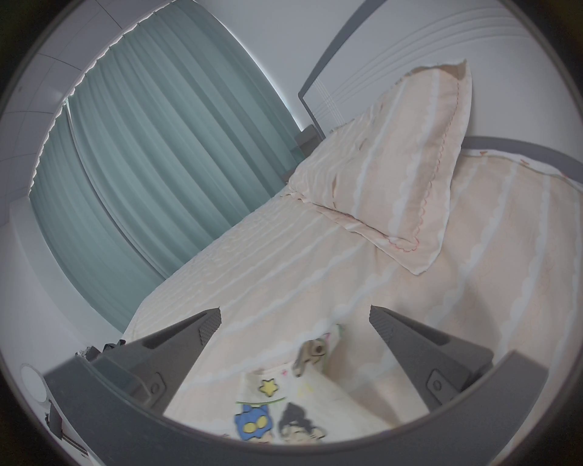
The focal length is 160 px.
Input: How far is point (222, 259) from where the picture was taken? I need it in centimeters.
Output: 56.9cm
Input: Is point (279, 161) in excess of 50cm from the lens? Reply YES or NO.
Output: YES
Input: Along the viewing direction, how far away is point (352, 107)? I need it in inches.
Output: 19.7in
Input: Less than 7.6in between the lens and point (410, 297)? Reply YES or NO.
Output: YES
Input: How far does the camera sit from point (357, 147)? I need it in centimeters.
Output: 30.7cm
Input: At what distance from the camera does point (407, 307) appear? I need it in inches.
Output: 5.0in
